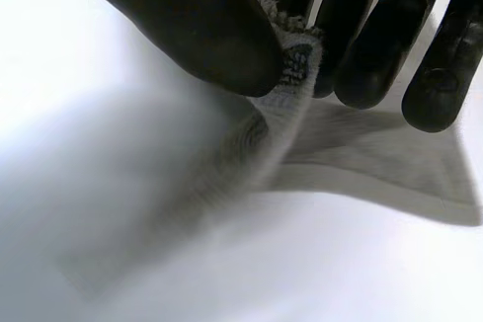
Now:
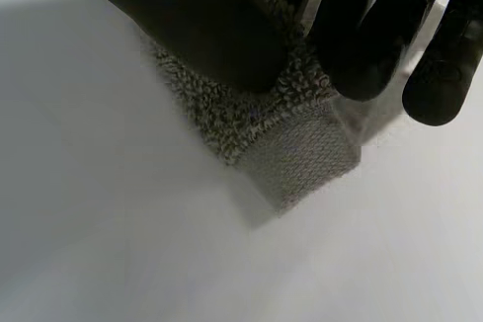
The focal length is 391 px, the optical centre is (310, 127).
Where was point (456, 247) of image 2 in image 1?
out of view
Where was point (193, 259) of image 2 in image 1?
out of view
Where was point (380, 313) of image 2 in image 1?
out of view
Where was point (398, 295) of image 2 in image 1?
out of view
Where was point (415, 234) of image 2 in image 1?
out of view
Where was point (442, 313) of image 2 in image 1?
out of view
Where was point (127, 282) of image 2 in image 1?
out of view
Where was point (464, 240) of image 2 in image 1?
out of view
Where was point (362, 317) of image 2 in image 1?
out of view
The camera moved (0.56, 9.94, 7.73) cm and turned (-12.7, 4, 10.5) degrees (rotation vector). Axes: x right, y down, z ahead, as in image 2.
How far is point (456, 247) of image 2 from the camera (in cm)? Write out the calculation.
Match in image 1: out of view, so can't triangulate
Estimated depth ≈ 20.5 cm
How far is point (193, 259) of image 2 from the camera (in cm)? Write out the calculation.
Match in image 1: out of view, so can't triangulate
Estimated depth ≈ 12.6 cm
